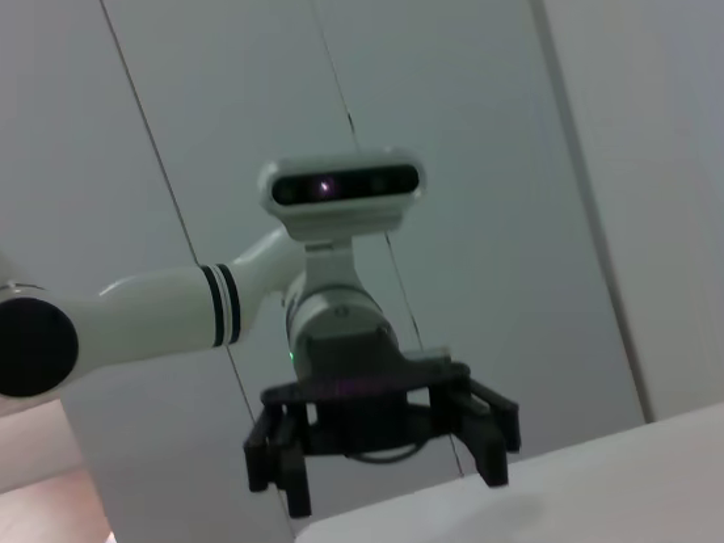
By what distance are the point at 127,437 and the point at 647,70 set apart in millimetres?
1176

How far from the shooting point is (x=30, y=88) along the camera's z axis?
1.535 meters

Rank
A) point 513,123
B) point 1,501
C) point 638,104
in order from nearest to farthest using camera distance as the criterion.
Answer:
point 638,104 → point 513,123 → point 1,501

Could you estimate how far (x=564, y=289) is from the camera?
4.727ft

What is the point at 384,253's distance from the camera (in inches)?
58.95

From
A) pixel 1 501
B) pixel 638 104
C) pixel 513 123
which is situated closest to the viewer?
pixel 638 104

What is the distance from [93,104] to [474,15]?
0.734 meters

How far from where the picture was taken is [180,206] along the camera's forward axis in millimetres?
1542

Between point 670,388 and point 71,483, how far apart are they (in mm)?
2571

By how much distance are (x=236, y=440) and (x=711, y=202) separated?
1.006 metres

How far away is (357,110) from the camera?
1.461 meters

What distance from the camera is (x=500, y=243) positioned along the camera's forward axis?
1453 mm

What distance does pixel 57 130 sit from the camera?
154.3 centimetres

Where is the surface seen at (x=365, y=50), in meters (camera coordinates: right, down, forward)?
(0.006, -0.401, 1.440)

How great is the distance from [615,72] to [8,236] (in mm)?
1173

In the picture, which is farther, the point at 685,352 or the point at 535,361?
the point at 535,361

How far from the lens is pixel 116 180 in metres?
1.546

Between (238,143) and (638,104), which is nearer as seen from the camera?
(638,104)

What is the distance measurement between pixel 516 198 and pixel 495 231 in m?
0.070

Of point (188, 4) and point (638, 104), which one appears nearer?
point (638, 104)

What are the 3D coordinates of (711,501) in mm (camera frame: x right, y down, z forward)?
(266, 176, 613)

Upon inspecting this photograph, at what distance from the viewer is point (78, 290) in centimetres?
158.4

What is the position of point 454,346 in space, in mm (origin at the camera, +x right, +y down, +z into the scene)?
(175, 143, 1505)
